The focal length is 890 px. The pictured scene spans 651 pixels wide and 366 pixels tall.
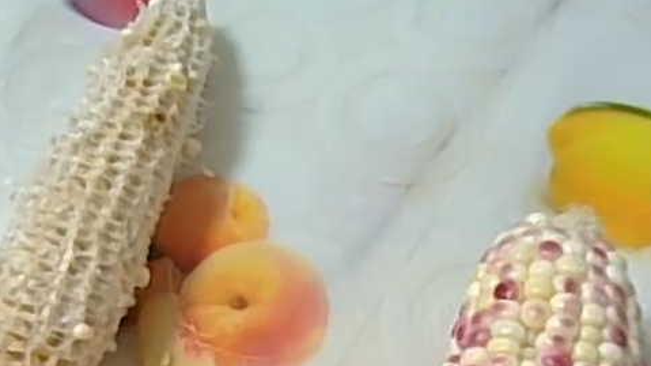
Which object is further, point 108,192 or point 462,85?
point 462,85

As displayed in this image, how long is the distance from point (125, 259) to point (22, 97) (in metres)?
0.110

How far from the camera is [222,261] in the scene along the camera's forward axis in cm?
30.9

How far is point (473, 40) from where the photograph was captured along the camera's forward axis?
362mm

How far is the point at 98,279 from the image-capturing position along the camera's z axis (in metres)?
0.268

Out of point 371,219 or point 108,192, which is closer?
point 108,192

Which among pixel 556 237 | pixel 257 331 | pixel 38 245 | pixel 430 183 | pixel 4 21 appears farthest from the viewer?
pixel 4 21

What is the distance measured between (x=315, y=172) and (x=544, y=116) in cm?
8.9

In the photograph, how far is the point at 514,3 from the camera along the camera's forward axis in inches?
14.64

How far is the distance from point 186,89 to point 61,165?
2.09 inches

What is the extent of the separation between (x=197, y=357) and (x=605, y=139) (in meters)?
0.168

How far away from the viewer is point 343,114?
345mm

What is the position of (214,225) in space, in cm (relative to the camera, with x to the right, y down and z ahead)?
(-4.0, 1.5, 31.7)

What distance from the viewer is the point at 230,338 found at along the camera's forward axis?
295 mm

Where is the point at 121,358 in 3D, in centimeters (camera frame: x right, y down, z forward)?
(-6.7, 5.7, 29.0)

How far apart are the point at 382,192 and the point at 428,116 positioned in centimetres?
3.9

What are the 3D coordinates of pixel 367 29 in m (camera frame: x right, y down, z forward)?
(0.017, -0.064, 0.368)

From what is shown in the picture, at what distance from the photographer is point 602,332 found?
0.226m

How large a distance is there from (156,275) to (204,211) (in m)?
0.029

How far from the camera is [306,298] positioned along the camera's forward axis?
0.304 m

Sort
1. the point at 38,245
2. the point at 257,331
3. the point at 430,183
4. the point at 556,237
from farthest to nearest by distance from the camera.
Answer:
the point at 430,183 > the point at 257,331 > the point at 38,245 > the point at 556,237

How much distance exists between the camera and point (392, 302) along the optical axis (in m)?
0.303

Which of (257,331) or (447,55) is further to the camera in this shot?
(447,55)
